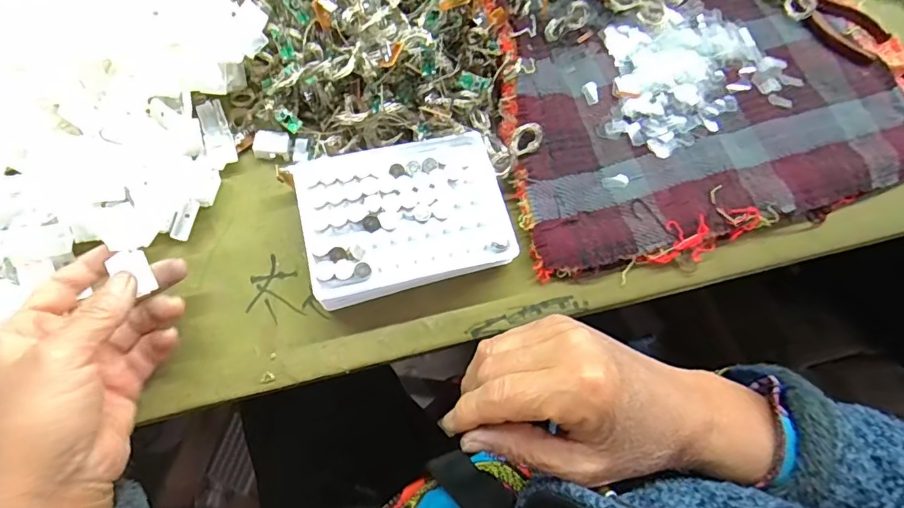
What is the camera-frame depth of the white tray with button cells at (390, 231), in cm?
33.5
